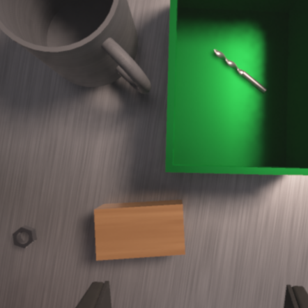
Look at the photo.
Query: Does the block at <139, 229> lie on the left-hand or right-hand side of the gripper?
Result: left
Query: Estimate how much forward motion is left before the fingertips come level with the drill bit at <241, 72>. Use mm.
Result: about 215 millimeters
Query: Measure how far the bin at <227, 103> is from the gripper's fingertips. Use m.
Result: about 0.211 meters
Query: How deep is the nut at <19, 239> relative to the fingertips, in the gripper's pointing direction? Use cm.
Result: about 14.9 centimeters
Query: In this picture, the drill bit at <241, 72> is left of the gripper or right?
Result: right
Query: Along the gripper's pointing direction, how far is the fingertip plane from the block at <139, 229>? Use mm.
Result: about 133 millimeters
